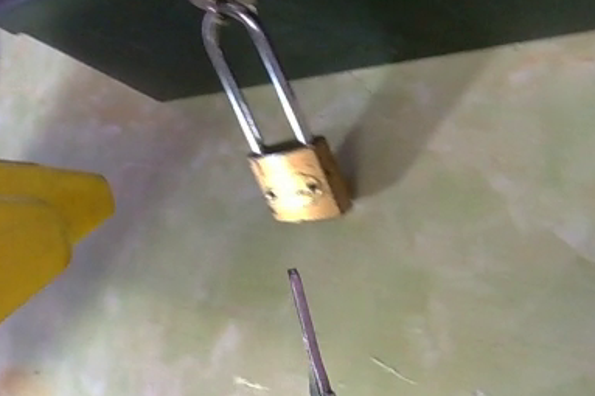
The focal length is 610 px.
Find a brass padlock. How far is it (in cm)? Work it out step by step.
Location: (299, 173)
Endpoints: (216, 2), (319, 219)
Apparent size = √((319 − 216)² + (219 − 2)²) = 240 px
Real size ≈ 7.3 cm
Distance from the camera = focal length × real size ÷ apparent size = 610 × 7.3 ÷ 240 = 18.6 cm
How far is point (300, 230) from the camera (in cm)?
21.4
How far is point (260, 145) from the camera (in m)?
0.202
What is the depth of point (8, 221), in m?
0.118
